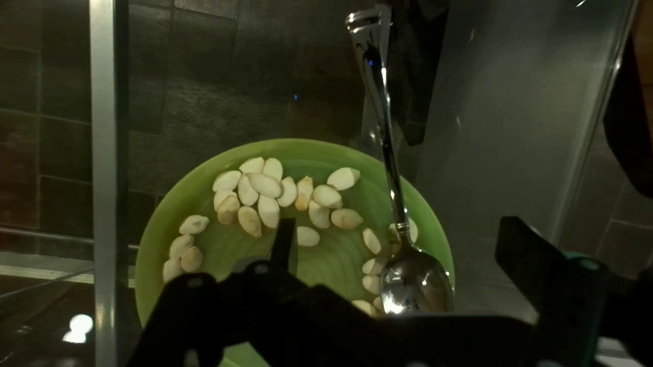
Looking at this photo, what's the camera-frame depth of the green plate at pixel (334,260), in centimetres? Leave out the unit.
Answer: 22.9
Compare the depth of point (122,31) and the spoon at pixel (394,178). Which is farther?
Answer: point (122,31)
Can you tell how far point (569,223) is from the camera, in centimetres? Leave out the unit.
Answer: 23.2
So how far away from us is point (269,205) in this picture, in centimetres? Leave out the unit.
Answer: 21.7
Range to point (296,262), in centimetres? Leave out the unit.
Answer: 15.1
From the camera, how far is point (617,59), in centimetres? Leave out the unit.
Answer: 20.9
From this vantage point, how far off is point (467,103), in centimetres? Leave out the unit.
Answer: 22.0
